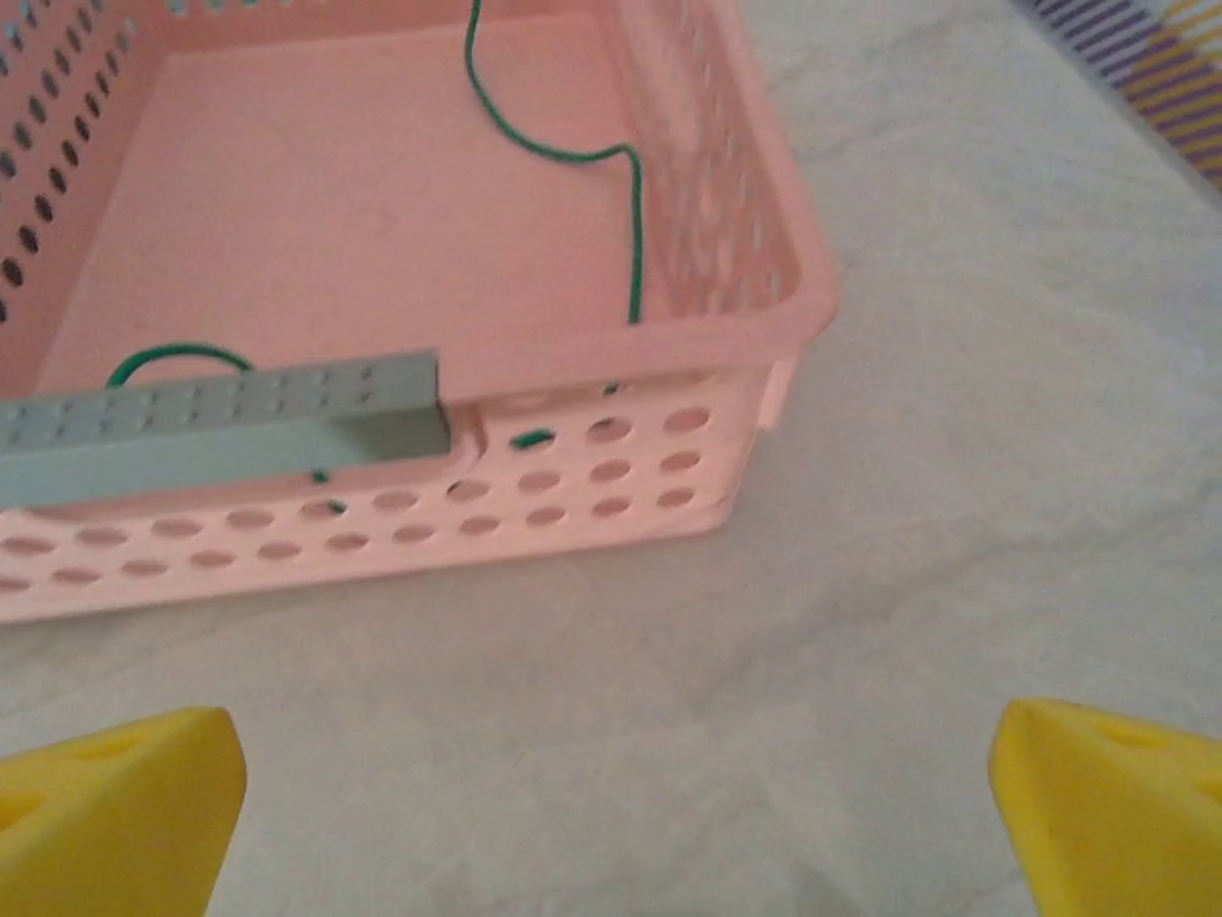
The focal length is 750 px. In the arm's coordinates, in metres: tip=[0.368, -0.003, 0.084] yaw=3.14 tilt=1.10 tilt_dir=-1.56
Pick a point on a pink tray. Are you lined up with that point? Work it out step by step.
Pink tray: at (631, 409)
Going straight down, the gripper lands at: (623, 846)
Error right in the picture ≈ 0.004 m
Error up in the picture ≈ 0.058 m
Picture right, in the arm's axes = (cos(yaw), sin(yaw)) = (cos(3.14), sin(3.14)) = (-1.000, 0.002)
Picture up, in the arm's axes = (-sin(yaw), cos(yaw)) = (-0.002, -1.000)
Move = error right · picture right + error up · picture up = 0.004 · (-1.000, 0.002) + 0.058 · (-0.002, -1.000) = (-0.004, -0.058) m
New position = tip + move = (0.368, -0.003) + (-0.004, -0.058) = (0.364, -0.061) m
Length of the move = √((-0.004)² + (-0.058)²) = 0.058 m
Lined up (within 0.02 m)? 0.058 ≥ 0.02, so no
